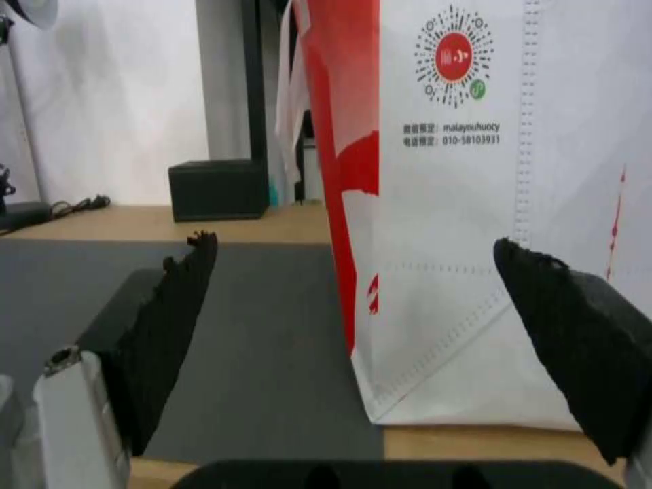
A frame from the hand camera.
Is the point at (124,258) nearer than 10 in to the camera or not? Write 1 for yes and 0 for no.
0
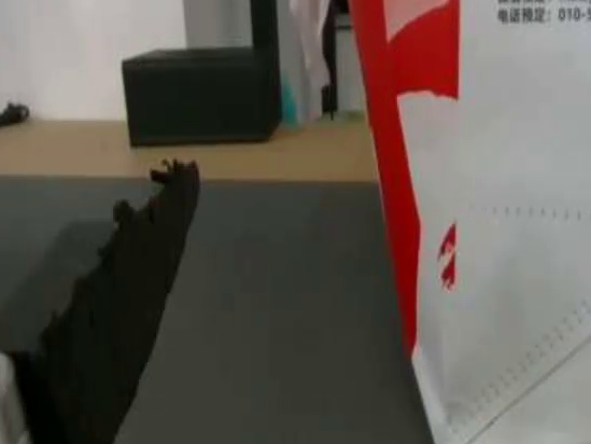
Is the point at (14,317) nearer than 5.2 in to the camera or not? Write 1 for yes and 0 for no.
1
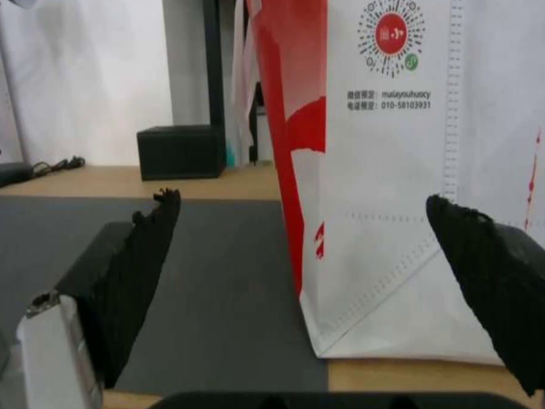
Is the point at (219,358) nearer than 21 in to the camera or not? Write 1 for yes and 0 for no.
1
